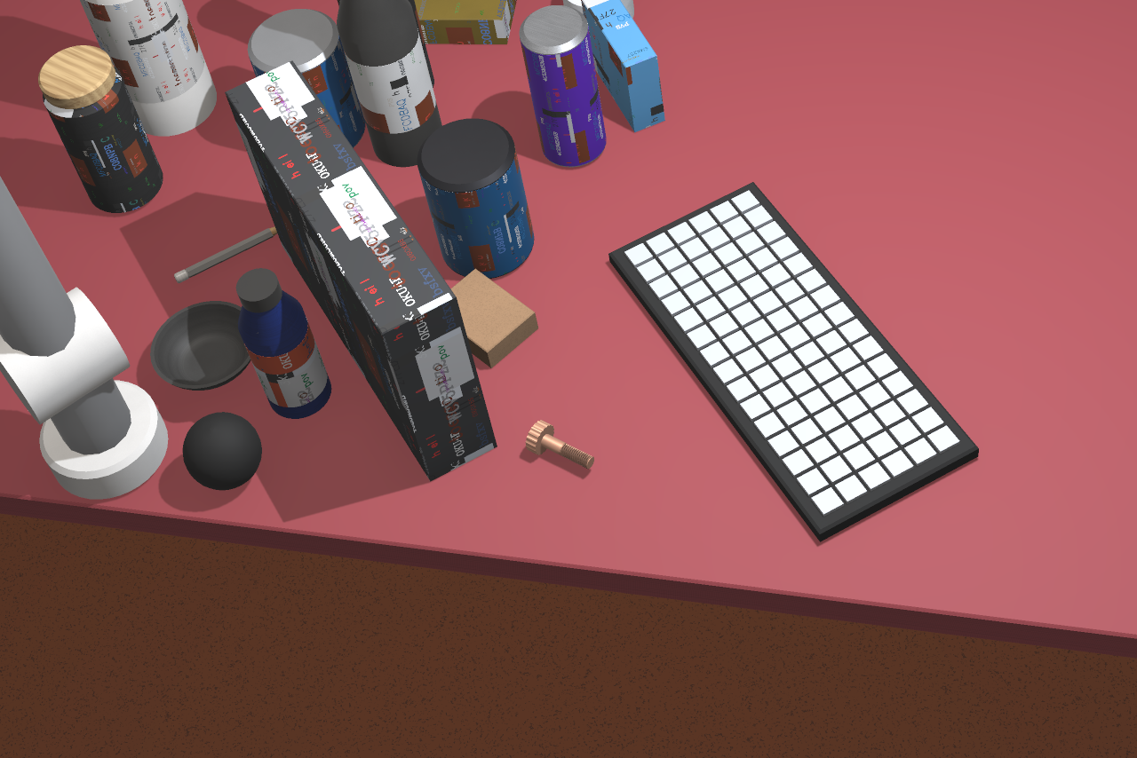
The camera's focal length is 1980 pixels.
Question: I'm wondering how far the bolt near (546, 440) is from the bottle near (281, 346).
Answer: Roughly 0.20 meters in a straight line.

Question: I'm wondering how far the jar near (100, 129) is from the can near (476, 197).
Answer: Roughly 0.32 meters in a straight line.

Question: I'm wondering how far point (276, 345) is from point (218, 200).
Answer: Roughly 0.26 meters in a straight line.

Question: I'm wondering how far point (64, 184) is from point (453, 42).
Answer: Roughly 0.35 meters in a straight line.

